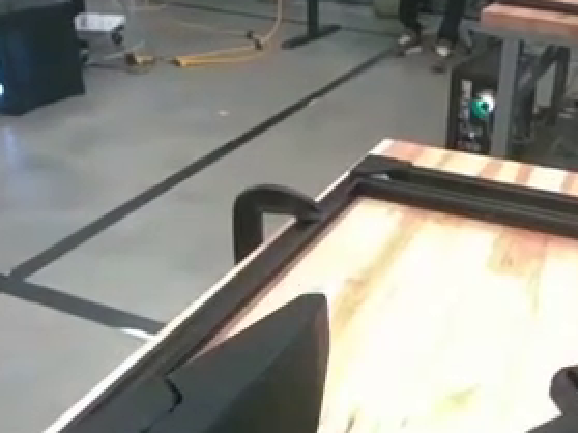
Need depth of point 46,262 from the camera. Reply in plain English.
Point 46,262 is at a depth of 2.42 meters.

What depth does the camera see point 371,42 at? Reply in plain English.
Point 371,42 lies at roughly 4.82 meters from the camera.

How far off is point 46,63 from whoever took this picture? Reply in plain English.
The depth of point 46,63 is 3.73 meters.

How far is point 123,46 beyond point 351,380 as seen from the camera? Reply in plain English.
Taking point 351,380 as the reference, point 123,46 is farther away by 3.98 meters.

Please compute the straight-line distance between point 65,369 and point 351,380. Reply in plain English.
A string stretched from point 65,369 to point 351,380 would measure 1.55 meters.

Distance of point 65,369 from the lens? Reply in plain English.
From the viewpoint of this photo, point 65,369 is 1.93 meters away.

